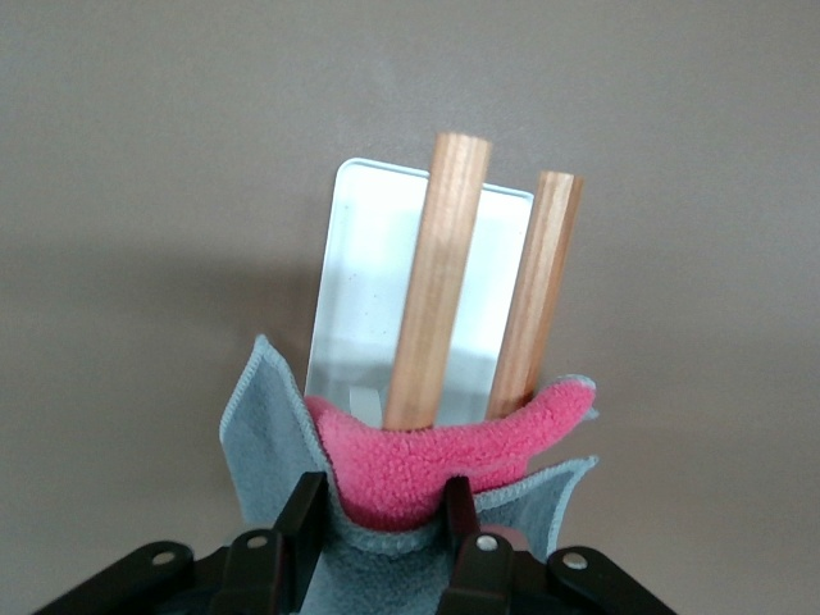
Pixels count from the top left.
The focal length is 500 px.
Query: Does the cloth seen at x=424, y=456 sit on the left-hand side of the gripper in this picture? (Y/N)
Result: N
